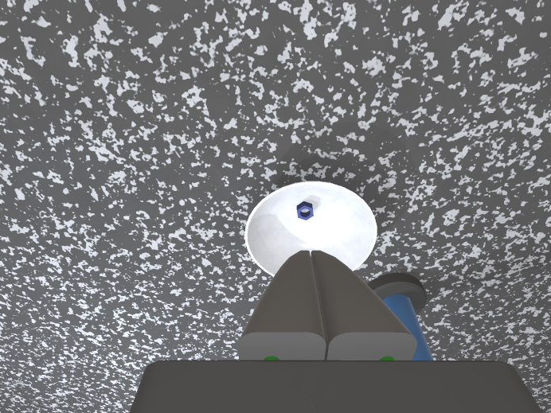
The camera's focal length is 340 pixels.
The camera is separated from the surface at (387, 102) by 343 millimetres.
The distance from the camera to the nut seen at (306, 214) is 413 millimetres.
The range from the camera to the surface at (197, 188) is 406 millimetres.
The bowl seen at (324, 231) appears at a camera distance of 433 millimetres.
Along the camera's viewing axis, the surface at (180, 48) is 319 millimetres out.
The surface at (463, 183) appears at a camera distance of 394 millimetres.
The surface at (496, 110) is at a depth of 345 millimetres.
Between the surface at (59, 161) and the surface at (83, 59), the one more in the foreground is the surface at (83, 59).
